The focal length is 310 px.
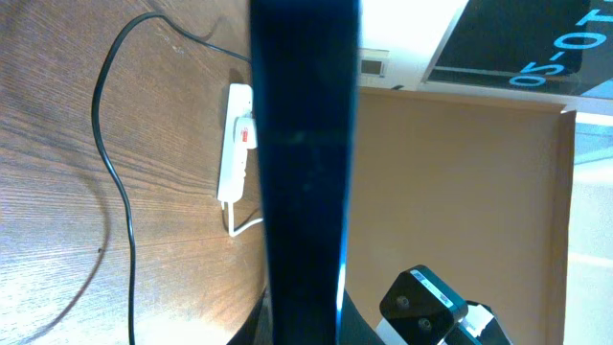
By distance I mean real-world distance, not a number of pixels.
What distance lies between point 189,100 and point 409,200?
0.739 meters

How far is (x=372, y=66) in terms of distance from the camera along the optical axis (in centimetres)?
85.3

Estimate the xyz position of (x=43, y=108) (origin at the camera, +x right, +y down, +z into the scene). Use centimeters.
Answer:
(-20.0, -4.9, 23.3)

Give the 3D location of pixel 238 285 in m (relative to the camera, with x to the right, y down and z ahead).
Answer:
(-0.163, 0.264, 0.730)

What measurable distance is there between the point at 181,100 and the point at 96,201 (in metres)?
0.167

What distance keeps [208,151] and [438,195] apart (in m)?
0.728

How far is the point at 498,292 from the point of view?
0.917 m

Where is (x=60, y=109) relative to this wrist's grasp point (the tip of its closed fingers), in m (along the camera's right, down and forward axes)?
(-0.197, -0.084, 0.151)

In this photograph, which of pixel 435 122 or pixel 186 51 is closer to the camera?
pixel 186 51

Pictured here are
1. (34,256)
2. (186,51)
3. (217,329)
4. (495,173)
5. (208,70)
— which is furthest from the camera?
(495,173)

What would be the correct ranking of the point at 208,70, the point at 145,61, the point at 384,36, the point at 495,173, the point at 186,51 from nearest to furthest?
the point at 145,61 → the point at 186,51 → the point at 208,70 → the point at 384,36 → the point at 495,173

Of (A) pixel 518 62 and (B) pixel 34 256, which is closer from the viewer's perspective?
(B) pixel 34 256

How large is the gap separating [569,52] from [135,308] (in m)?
1.025

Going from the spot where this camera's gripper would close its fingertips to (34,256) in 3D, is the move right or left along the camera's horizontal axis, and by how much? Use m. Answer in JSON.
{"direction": "left", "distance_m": 0.216}

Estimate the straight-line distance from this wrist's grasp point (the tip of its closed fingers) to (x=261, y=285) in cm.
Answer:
92.0

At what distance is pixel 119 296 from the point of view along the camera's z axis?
0.344m

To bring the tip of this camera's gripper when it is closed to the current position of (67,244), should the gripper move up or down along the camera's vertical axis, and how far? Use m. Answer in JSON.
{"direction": "down", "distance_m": 0.030}

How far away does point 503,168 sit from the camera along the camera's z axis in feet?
3.073

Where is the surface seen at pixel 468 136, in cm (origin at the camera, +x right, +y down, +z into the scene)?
(49.7, -11.2, 95.2)

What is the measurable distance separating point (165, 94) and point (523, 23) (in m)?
0.724

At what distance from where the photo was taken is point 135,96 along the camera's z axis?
32.3 centimetres

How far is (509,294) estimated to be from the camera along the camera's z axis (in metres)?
0.914

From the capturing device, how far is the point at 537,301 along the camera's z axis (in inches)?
35.56

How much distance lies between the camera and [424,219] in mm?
948

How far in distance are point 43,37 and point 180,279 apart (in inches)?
14.05

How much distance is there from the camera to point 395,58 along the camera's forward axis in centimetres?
80.8

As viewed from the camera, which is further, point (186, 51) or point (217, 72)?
point (217, 72)
